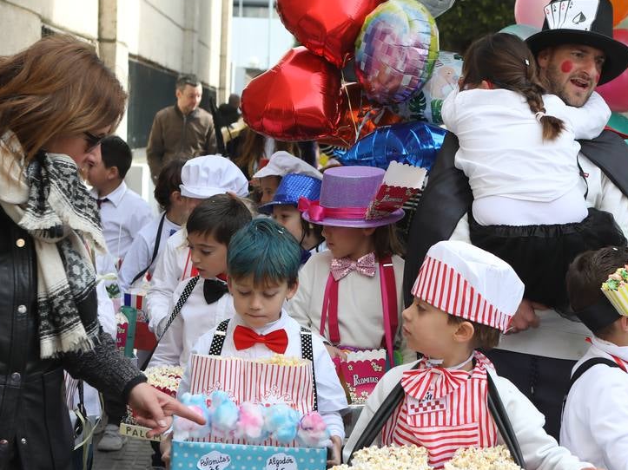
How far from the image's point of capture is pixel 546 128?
409cm

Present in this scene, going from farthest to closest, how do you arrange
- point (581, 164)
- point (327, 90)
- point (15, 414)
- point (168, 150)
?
point (168, 150), point (327, 90), point (581, 164), point (15, 414)

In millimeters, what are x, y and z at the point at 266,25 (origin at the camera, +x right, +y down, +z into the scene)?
(-2824, -12583, 71896)

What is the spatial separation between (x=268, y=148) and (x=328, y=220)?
2.57 metres

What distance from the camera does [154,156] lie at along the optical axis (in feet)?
38.5

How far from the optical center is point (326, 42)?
5.62 meters

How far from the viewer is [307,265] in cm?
485

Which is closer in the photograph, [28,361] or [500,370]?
[28,361]

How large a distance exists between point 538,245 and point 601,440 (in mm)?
886

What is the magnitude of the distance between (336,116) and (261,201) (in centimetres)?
84

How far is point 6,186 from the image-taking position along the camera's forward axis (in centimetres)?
293

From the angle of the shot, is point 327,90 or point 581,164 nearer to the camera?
point 581,164

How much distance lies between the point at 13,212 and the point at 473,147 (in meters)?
1.80

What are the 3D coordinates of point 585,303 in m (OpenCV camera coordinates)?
(0.83, 0.21, 3.53)

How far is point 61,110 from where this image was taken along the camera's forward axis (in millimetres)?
2972

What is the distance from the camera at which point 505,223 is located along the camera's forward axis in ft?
13.3

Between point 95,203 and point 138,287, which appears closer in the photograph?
point 95,203

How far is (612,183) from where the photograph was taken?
4.46 m

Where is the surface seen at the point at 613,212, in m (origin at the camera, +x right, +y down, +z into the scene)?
(1.14, -0.09, 4.43)

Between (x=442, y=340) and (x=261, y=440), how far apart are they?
620mm

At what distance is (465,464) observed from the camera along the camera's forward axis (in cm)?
306

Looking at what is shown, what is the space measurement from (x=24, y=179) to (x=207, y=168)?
3178 millimetres

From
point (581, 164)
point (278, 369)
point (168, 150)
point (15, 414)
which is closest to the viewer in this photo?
point (15, 414)
